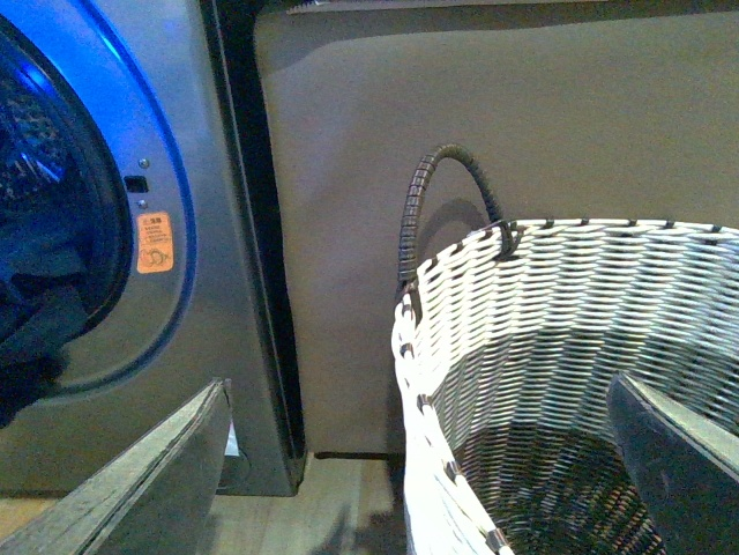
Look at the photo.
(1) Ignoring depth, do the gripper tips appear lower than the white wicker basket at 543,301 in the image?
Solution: Yes.
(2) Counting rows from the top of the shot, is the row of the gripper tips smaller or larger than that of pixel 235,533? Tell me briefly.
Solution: The row number is smaller for the gripper tips.
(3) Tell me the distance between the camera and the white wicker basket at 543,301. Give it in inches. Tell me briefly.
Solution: Roughly 17.9 inches from the viewpoint.
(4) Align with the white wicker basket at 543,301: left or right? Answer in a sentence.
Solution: For the white wicker basket at 543,301, it's right.
